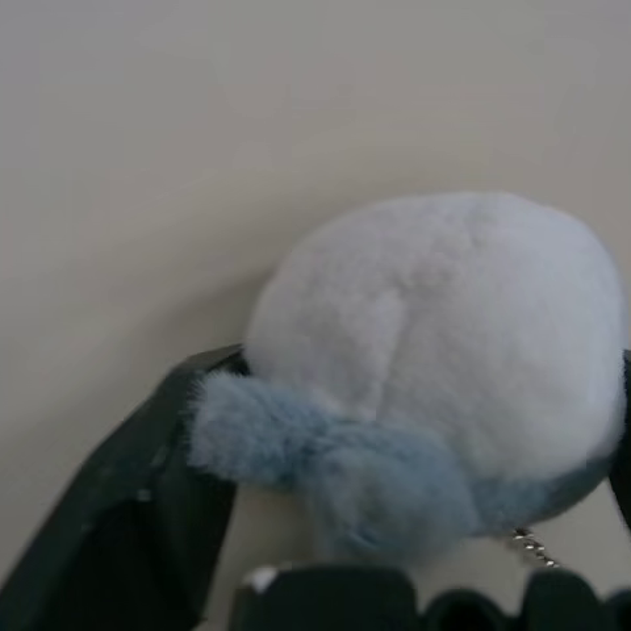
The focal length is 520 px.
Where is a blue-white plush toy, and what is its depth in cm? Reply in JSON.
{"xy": [433, 395], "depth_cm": 6.9}
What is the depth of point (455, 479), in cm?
6.7
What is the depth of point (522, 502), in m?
0.072
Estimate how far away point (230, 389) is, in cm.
7.0
